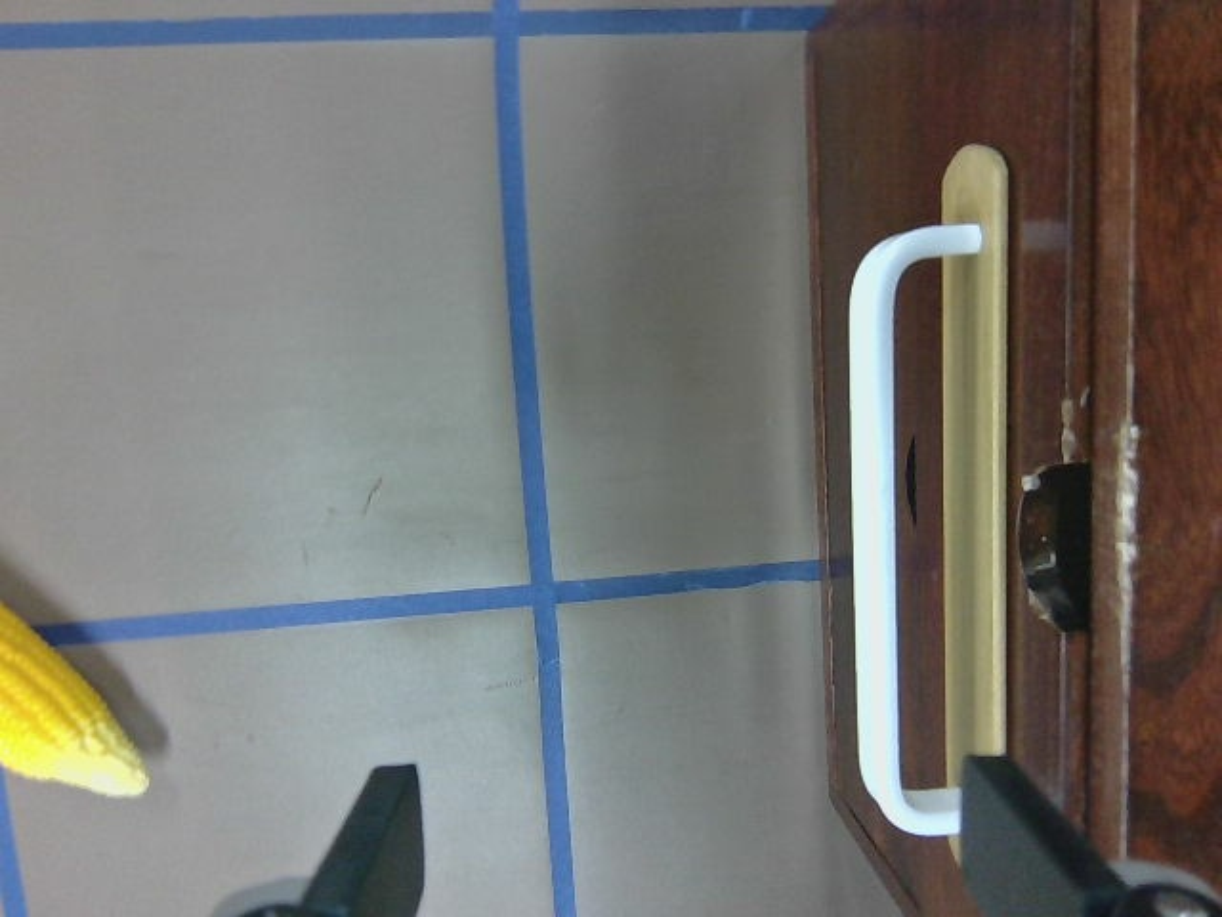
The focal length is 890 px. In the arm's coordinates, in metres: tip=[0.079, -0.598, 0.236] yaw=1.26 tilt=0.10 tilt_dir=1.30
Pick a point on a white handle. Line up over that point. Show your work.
White handle: pixel (927, 812)
Going straight down, the gripper lands at: (597, 535)
Offset right in the image ≈ 0.079 m
Offset up in the image ≈ -0.048 m
Image right, in the arm's axes = (cos(yaw), sin(yaw)) = (cos(1.26), sin(1.26)) = (0.306, 0.952)
Image up, in the arm's axes = (-sin(yaw), cos(yaw)) = (-0.952, 0.306)
Move = offset right × image right + offset up × image up = 0.079 × (0.306, 0.952) + (-0.048) × (-0.952, 0.306) = (0.070, 0.061) m
Target = tip + move = (0.079, -0.598) + (0.070, 0.061) = (0.149, -0.537) m
Distance to move = √(0.070² + 0.061²) = 0.093 m
Lined up before moving (within 0.02 m)? 0.093 ≥ 0.02, so no
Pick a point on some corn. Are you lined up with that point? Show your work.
Corn: pixel (62, 734)
Going straight down, the gripper lands at: (597, 535)
Offset right in the image ≈ -0.220 m
Offset up in the image ≈ -0.068 m
Image right, in the arm's axes = (cos(yaw), sin(yaw)) = (cos(1.26), sin(1.26)) = (0.306, 0.952)
Image up, in the arm's axes = (-sin(yaw), cos(yaw)) = (-0.952, 0.306)
Move = offset right × image right + offset up × image up = -0.220 × (0.306, 0.952) + (-0.068) × (-0.952, 0.306) = (-0.003, -0.230) m
Target = tip + move = (0.079, -0.598) + (-0.003, -0.230) = (0.076, -0.828) m
Distance to move = √((-0.003)² + (-0.230)²) = 0.230 m
Lined up (within 0.02 m)? 0.230 ≥ 0.02, so no
